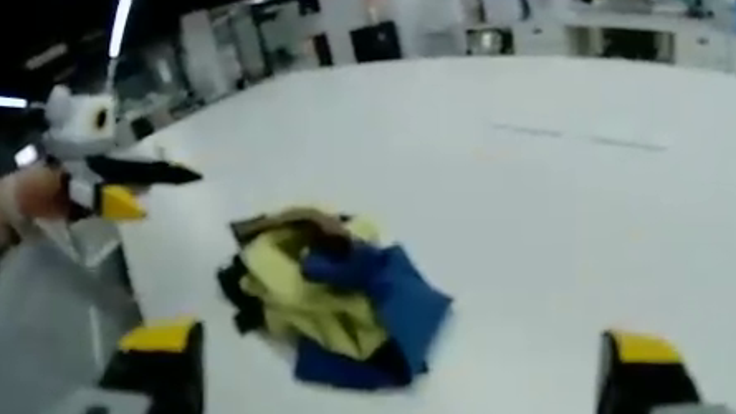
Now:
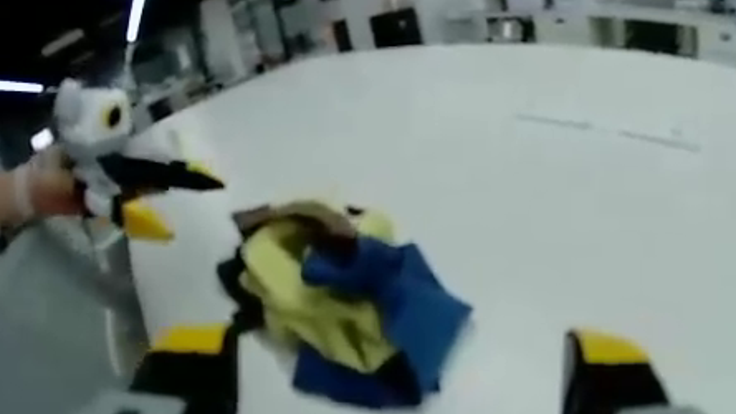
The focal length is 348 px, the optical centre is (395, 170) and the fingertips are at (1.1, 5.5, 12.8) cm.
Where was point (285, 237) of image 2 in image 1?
[283, 242]
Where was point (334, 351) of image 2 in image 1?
[332, 341]
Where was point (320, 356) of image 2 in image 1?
[318, 347]
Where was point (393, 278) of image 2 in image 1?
[382, 274]
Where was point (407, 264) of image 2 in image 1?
[394, 262]
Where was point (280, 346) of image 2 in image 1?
[280, 340]
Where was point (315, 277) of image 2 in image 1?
[314, 274]
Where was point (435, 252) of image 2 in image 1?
[417, 252]
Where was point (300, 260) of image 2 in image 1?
[298, 261]
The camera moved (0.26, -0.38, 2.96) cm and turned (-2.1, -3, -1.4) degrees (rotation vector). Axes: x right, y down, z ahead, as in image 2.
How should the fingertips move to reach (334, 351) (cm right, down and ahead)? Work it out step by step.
Match in image 1: (332, 341)
Lens distortion: significant, but it mostly cancels in the depth
With the camera's turn undone = (332, 341) rotated by (2.1, 3, 1.4) degrees = (348, 323)
Disparity in y = 323 - 351 = -28 px
Pixels from centre = 323 - 170 = 153 px
Depth = (focal length × move down - pixels from centre × move ahead) / disparity = (348 × (-0.38) - 153 × 2.96) / (-28) = (-132.24 - 452.88) / (-28) = -585.12 / (-28) = 20.9 cm
Right of the camera ≈ -4.1 cm
Down from the camera ≈ 12.2 cm
Offset = (right, down, depth) - fingertips = (-4.1, 12.2, 20.9) - (1.1, 5.5, 12.8) = (-5.2, 6.7, 8.1) cm
Between the fingers? no
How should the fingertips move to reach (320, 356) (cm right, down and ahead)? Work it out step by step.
Match in image 1: (318, 347)
Lens distortion: significant, but it mostly cancels in the depth
With the camera's turn undone = (318, 347) rotated by (2.1, 3, 1.4) degrees = (334, 328)
Disparity in y = 328 - 356 = -28 px
Pixels from centre = 328 - 170 = 158 px
Depth = (focal length × move down - pixels from centre × move ahead) / disparity = (348 × (-0.38) - 158 × 2.96) / (-28) = (-132.24 - 467.68) / (-28) = -599.92 / (-28) = 21.4 cm
Right of the camera ≈ -5.3 cm
Down from the camera ≈ 13.0 cm
Offset = (right, down, depth) - fingertips = (-5.3, 13.0, 21.4) - (1.1, 5.5, 12.8) = (-6.4, 7.5, 8.6) cm
Between the fingers? no
